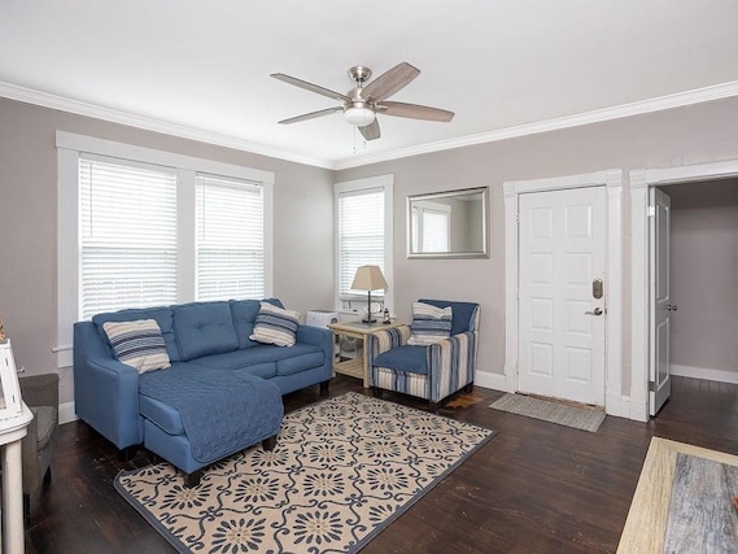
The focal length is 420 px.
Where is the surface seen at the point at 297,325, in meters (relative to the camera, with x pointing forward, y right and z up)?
(4.38, -0.74, -0.50)

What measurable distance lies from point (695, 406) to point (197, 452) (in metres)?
4.17

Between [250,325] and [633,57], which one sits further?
[250,325]

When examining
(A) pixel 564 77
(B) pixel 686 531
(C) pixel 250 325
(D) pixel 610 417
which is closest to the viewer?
(B) pixel 686 531

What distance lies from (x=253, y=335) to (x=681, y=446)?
351 centimetres

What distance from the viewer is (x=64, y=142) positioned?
3.47 m

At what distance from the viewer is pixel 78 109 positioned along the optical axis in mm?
3525

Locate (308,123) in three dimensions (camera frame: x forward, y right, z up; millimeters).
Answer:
(4007, -576, 1453)

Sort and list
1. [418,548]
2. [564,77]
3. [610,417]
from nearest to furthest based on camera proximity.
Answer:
[418,548]
[564,77]
[610,417]

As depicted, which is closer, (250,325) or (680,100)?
(680,100)

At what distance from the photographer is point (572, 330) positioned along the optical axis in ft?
12.7

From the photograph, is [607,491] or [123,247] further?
[123,247]

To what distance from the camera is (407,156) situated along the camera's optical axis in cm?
493

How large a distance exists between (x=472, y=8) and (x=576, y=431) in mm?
3041

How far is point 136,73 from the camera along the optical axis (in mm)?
2957

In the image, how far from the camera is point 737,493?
1254mm

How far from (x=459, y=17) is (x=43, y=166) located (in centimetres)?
332

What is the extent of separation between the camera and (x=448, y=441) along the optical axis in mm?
3095

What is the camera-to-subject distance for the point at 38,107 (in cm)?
336

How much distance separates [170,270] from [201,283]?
35 centimetres

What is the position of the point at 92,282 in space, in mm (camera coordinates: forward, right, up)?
(3679, -2373, -45)

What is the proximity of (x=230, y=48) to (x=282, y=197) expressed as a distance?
2.54 m

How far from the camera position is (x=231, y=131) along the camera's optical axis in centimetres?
432
